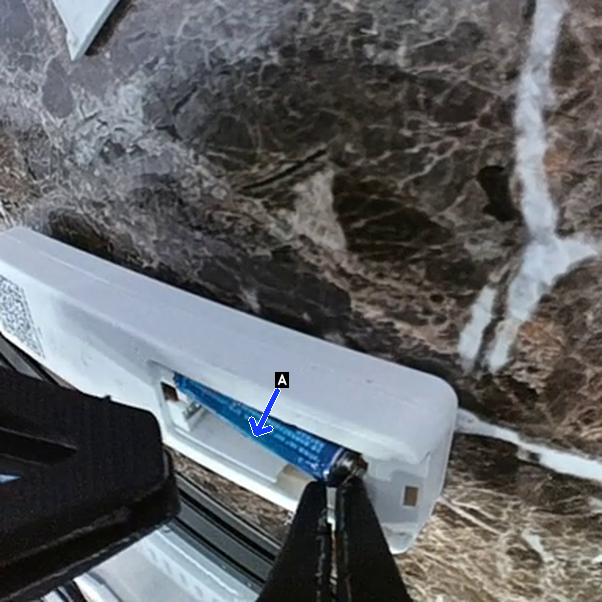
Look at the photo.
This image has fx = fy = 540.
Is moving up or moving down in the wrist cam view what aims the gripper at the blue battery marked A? Up
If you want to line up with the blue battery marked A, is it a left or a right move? Left
